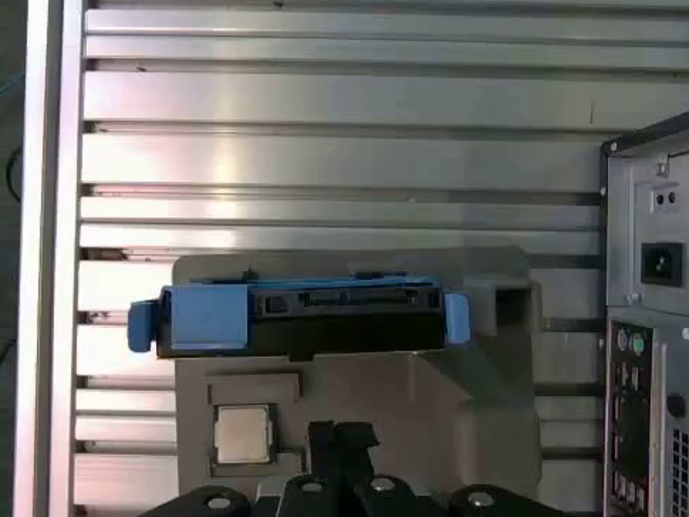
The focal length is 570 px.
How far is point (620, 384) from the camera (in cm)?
32.6
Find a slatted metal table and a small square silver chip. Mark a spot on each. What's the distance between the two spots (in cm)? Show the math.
Slatted metal table: at (333, 70), depth ≈ 36.0 cm
Small square silver chip: at (243, 433), depth ≈ 33.1 cm
Offset across the image ≈ 22.9 cm
Depth offset = 36.0 - 33.1 = 2.9 cm
Straight-line distance = √(offset across the image² + depth offset²) = √(22.9² + 2.9²) = 23.1 cm
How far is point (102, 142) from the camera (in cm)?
35.7
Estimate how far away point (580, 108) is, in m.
0.357
